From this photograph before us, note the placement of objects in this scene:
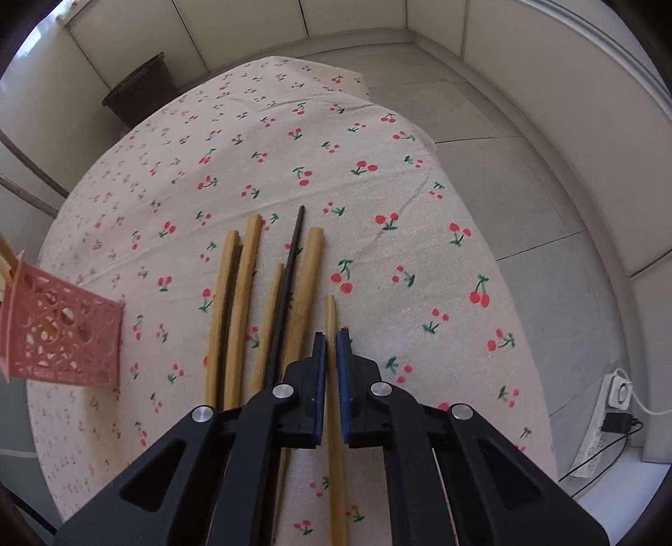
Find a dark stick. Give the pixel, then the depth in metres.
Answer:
[289, 272], 0.138 metres

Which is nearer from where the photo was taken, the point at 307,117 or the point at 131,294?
the point at 131,294

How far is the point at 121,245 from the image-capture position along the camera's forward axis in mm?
174

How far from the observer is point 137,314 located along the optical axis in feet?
0.49

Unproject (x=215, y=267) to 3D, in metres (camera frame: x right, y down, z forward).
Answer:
(-0.073, -0.006, 0.150)

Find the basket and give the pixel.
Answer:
[62,331]

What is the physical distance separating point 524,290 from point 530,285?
18 millimetres

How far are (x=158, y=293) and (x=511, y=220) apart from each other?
541mm

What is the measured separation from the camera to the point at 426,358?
0.11 meters

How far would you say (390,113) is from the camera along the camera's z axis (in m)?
0.18

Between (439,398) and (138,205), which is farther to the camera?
(138,205)

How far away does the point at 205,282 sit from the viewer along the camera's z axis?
0.484ft

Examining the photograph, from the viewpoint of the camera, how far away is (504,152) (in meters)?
0.46

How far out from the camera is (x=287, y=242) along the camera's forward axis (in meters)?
0.15

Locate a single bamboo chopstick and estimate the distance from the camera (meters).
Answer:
(333, 441), 0.106 meters

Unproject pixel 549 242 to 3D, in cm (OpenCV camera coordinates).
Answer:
(43.4, -6.9, 37.3)

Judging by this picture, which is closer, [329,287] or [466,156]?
[329,287]

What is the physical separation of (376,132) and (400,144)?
0.02 meters

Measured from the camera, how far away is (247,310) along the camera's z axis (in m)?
0.14

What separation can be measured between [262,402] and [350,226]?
0.10 meters

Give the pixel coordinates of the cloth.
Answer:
(378, 126)
